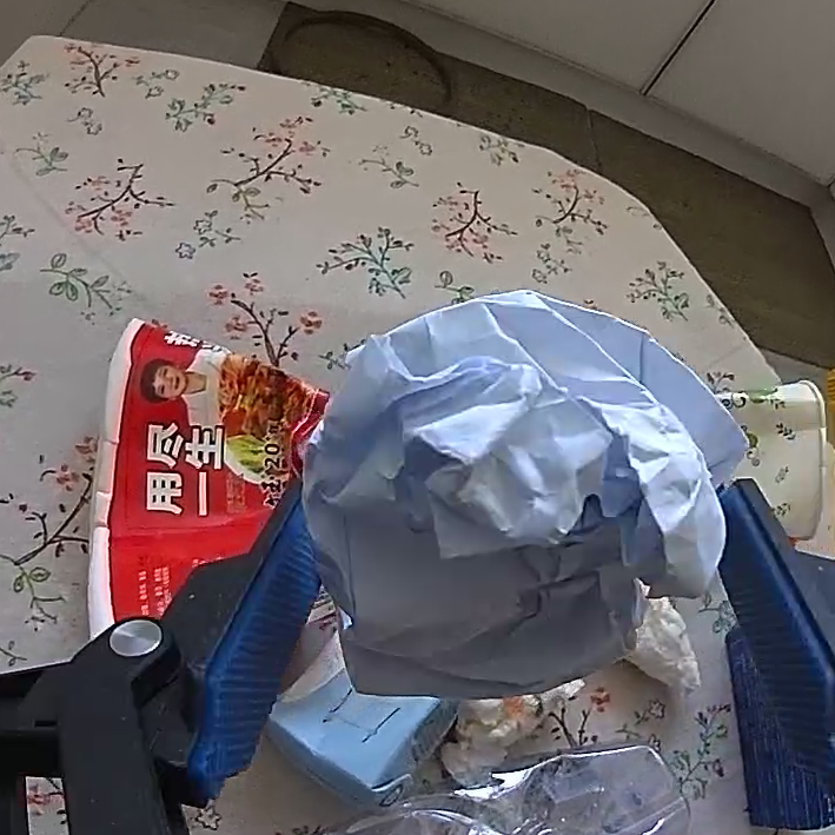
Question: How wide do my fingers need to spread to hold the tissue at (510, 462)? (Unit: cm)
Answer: 6.0 cm.

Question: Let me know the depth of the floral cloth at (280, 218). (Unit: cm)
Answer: 35.9 cm.

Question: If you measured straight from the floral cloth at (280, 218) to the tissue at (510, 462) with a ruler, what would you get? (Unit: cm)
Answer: 31.0 cm.

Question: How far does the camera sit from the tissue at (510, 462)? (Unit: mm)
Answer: 84 mm.

